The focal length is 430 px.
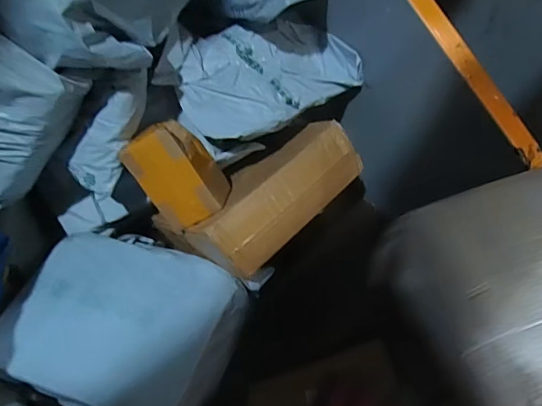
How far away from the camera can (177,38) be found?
62.1 cm

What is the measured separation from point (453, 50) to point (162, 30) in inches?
14.27

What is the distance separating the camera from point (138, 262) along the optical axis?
657mm

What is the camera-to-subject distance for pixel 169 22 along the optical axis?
0.60 meters

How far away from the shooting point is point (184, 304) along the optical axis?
0.60m

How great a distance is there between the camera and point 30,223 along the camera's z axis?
2.537ft

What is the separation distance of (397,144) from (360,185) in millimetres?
113

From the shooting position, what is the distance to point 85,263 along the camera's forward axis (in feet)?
2.18

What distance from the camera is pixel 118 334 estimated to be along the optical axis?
59.3 cm

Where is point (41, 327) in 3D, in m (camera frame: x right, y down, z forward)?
(-0.310, 0.171, 0.606)

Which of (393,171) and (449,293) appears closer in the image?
(449,293)

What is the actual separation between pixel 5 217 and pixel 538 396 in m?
0.77

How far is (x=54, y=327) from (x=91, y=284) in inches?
2.94

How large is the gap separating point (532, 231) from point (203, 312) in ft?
1.36

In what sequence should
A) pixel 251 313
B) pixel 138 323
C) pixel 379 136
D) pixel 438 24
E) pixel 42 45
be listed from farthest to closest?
pixel 379 136
pixel 251 313
pixel 138 323
pixel 438 24
pixel 42 45

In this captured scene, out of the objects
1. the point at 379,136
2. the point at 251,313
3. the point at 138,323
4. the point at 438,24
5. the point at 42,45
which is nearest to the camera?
the point at 42,45

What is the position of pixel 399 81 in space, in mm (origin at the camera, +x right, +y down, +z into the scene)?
(210, -196, 707)

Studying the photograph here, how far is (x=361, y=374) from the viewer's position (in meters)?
0.40

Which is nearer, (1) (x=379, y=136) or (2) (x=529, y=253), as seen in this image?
(2) (x=529, y=253)

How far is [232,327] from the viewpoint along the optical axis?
623mm

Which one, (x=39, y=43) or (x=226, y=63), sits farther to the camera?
(x=226, y=63)

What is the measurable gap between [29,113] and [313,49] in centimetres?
40.0

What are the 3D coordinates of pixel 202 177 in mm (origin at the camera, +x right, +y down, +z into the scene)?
(-88, -31, 583)
